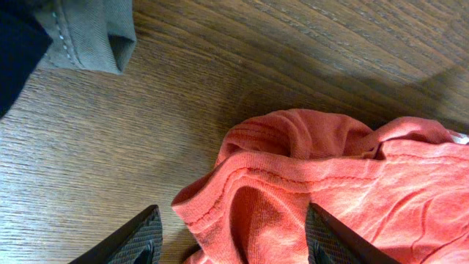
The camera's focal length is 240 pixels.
(1) How far ahead of your fingertips is the wrinkled orange cloth at (412, 216), counting only the way the gripper faces in inches?
Solution: Approx. 1.8 in.
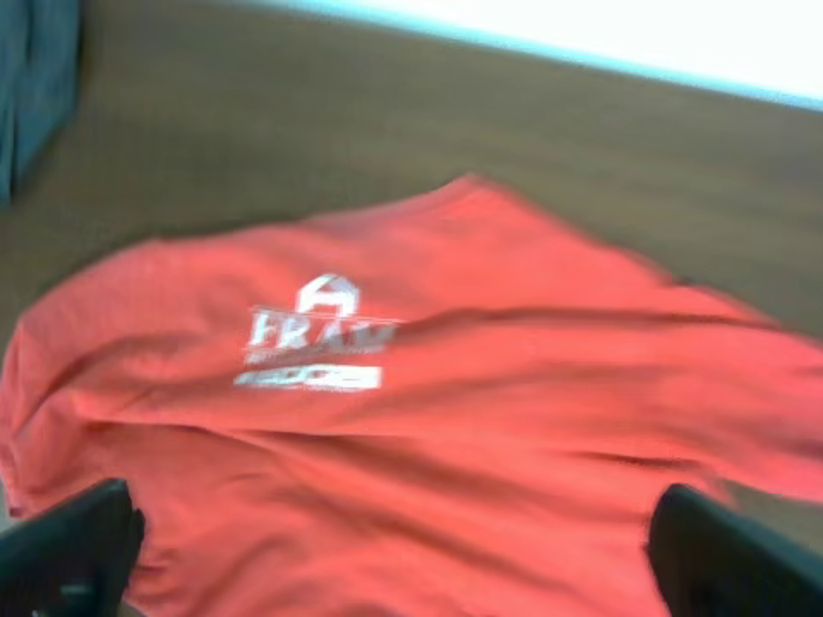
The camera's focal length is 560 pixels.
(2) How far ahead of your fingertips is the orange cloth at (400, 393), counting only the way the gripper faces in inches?
Solution: Approx. 10.0 in.
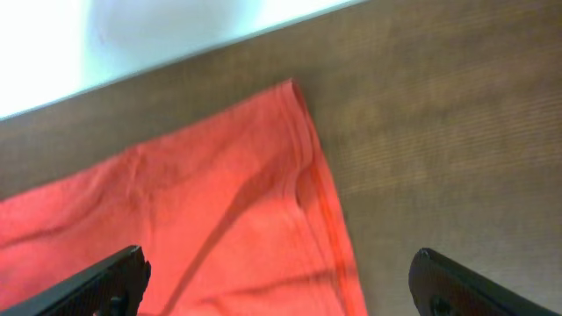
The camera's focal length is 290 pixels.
(3) How far ahead of your fingertips is the wrinkled orange cloth at (215, 194), counting only the way the gripper faces in inches?
Solution: Approx. 4.9 in.
